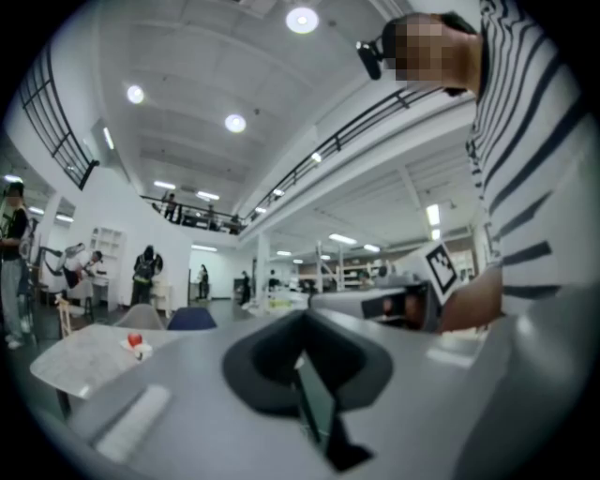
estimated depth of the spot at x=345, y=161:
1.75 meters.
the spot at x=276, y=167 depth value:
5.85 meters.
the spot at x=361, y=256 camera range:
7.15 meters.
